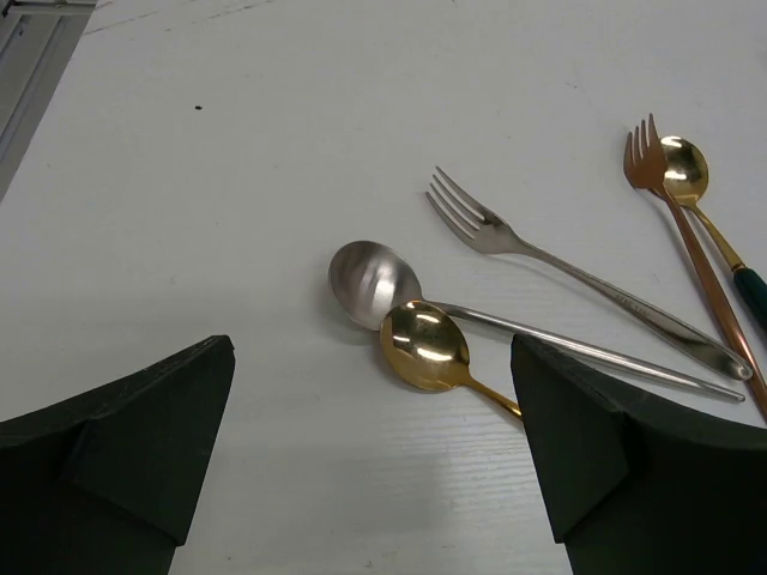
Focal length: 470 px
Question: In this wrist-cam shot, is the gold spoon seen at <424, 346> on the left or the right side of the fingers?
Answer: Right

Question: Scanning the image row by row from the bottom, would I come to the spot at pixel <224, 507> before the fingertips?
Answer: Yes

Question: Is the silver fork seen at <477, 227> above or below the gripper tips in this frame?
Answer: Above

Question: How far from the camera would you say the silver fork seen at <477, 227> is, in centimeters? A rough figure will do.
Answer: 27 centimeters

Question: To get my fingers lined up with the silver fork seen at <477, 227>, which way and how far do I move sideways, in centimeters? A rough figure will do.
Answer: 6 centimeters to the right

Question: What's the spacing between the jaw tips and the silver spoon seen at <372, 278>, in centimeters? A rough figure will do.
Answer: 8 centimeters

